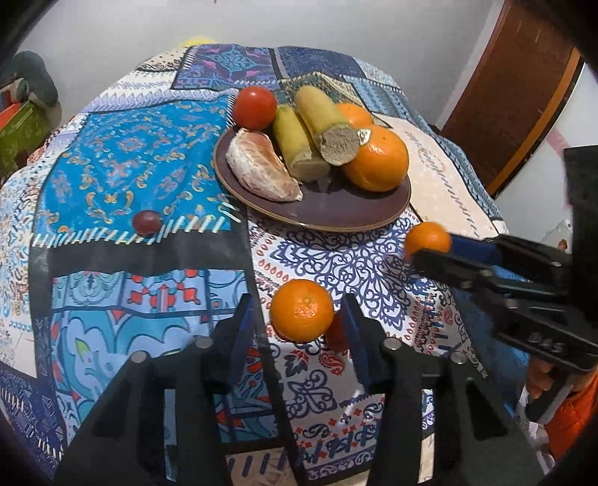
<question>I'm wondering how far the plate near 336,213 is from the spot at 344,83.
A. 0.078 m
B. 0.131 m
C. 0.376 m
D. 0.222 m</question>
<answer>C</answer>
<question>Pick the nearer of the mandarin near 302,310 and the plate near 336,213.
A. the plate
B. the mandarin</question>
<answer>B</answer>
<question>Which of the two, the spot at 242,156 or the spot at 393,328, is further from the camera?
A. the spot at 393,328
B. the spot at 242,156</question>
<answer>B</answer>
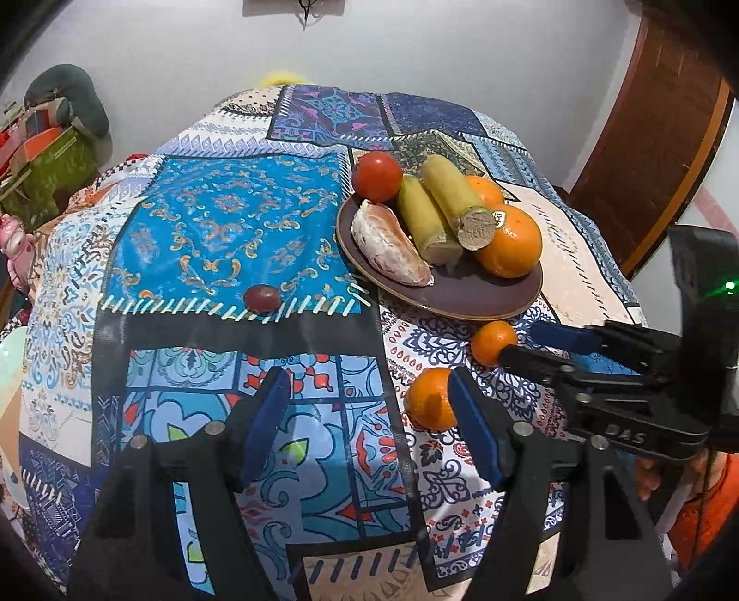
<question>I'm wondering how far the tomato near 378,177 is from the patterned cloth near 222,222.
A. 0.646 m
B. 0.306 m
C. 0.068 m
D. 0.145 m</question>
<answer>D</answer>
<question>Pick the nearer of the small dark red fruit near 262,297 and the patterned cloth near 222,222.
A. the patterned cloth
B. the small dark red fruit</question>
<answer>B</answer>
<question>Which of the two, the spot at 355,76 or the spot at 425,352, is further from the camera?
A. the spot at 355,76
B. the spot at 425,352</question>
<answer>A</answer>
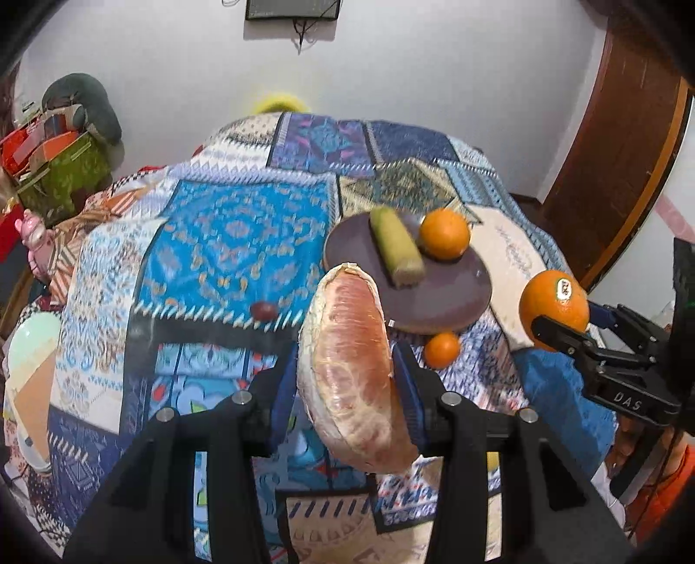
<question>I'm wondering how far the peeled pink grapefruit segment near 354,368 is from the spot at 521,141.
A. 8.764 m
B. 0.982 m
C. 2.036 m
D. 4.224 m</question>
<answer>C</answer>
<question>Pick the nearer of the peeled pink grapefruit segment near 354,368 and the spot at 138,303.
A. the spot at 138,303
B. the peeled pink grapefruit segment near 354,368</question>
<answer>B</answer>
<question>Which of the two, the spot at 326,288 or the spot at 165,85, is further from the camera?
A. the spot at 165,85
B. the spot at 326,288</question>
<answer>A</answer>
